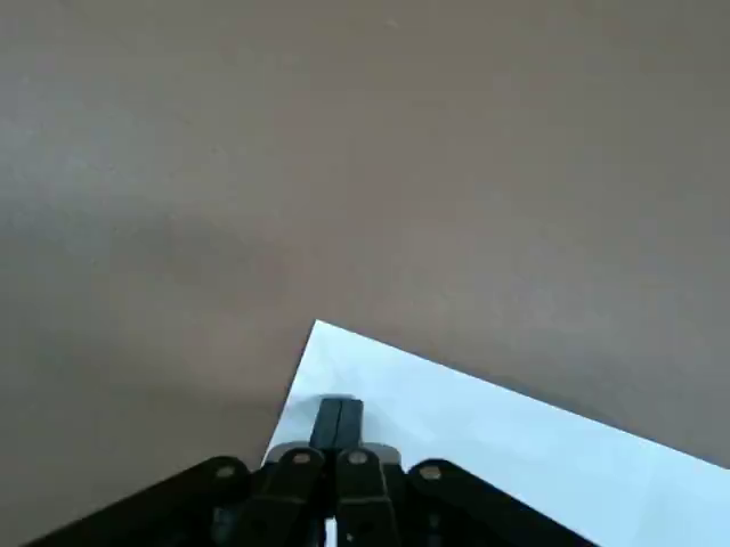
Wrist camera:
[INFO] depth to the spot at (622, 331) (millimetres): 171
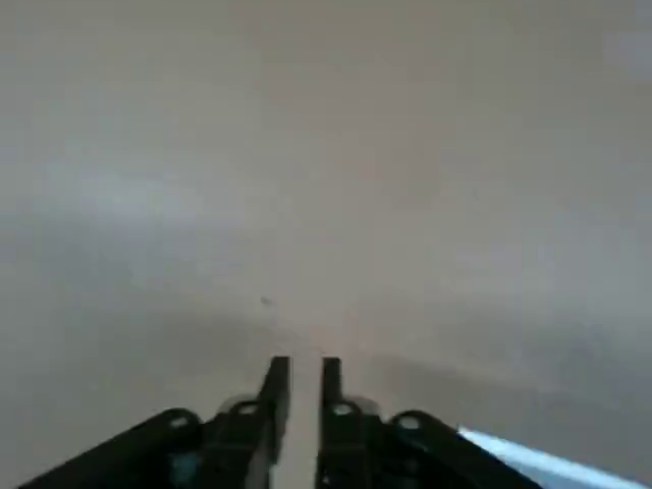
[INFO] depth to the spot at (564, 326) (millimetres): 239
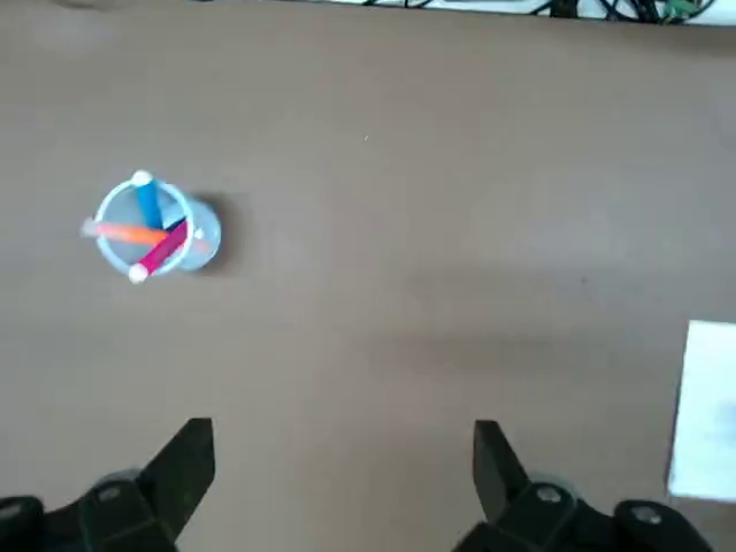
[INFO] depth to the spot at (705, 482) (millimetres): 538
